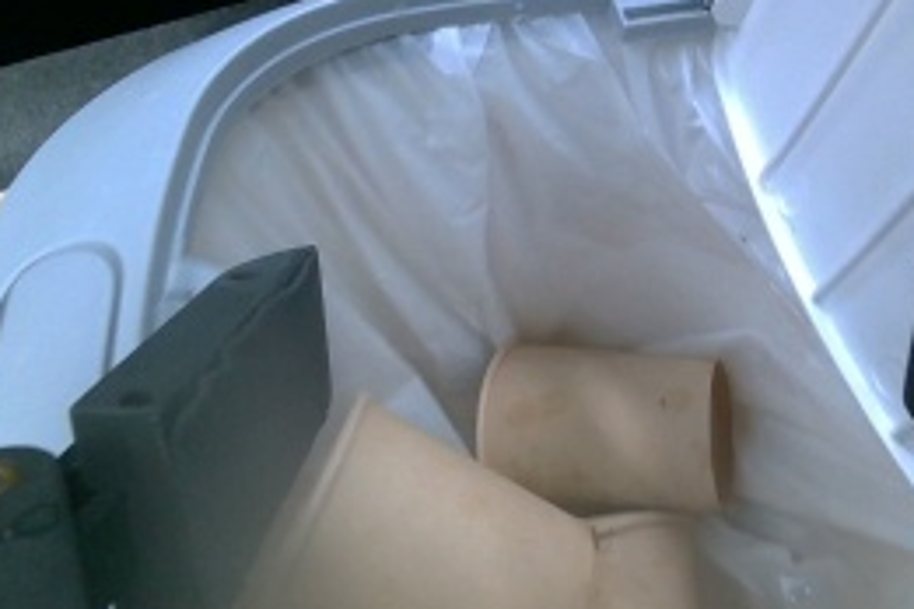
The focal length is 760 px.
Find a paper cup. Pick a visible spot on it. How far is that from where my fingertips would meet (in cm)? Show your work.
Where the fingertips would meet: at (612, 285), depth ≈ 11.2 cm
Paper cup: at (600, 425), depth ≈ 26.6 cm
Ahead = object depth - fingertip depth = 26.6 - 11.2 = 15.4 cm
Right of the fingertips ≈ 0.8 cm
Down from the fingertips ≈ 5.8 cm
Distance = √(ahead² + right² + down²) = √(15.4² + 0.8² + 5.8²) = 16.5 cm
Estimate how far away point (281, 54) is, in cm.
17.1
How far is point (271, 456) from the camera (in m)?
0.08
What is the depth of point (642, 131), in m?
0.21
